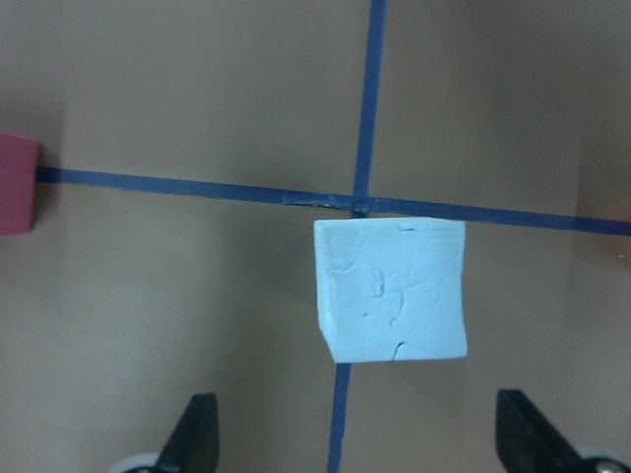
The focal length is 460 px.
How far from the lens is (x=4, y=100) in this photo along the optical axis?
29.0cm

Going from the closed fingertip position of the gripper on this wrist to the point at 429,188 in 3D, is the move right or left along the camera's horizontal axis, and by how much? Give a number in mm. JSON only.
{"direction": "right", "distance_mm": 64}

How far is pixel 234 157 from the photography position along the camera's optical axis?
30.3cm

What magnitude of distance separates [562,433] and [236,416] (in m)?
0.24

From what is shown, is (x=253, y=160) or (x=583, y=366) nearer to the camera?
(x=253, y=160)

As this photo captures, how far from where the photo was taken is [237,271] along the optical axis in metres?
0.31

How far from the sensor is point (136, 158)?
29.9 cm

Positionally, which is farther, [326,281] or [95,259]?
[95,259]

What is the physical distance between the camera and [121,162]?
0.30 meters

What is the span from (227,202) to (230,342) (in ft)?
0.31

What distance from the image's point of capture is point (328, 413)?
32.2 cm

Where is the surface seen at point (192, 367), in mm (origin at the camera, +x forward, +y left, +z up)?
(313, 86, -88)

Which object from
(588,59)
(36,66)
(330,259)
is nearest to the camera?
(330,259)

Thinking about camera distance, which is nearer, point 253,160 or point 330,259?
point 330,259

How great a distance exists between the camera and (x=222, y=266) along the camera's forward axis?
1.011ft

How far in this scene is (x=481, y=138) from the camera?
1.025 ft

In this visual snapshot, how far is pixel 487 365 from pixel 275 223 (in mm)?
181

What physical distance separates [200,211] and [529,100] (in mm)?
236

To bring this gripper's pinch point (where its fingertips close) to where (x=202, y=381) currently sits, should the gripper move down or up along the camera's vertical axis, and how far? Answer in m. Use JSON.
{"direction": "down", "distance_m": 0.041}

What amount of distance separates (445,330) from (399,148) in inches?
5.93

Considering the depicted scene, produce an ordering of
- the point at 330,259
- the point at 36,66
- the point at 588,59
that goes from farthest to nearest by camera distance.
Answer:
the point at 588,59 → the point at 36,66 → the point at 330,259

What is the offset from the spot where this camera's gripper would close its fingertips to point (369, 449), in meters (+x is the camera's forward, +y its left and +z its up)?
(0.166, -0.024, -0.094)

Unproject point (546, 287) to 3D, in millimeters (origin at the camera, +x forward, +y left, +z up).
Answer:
(324, -162, -35)

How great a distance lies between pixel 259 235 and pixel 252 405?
0.12 metres

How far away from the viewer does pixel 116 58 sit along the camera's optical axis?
0.962 ft

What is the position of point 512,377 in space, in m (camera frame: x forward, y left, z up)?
(0.328, -0.139, -0.100)

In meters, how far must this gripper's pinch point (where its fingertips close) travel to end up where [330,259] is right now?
0.06
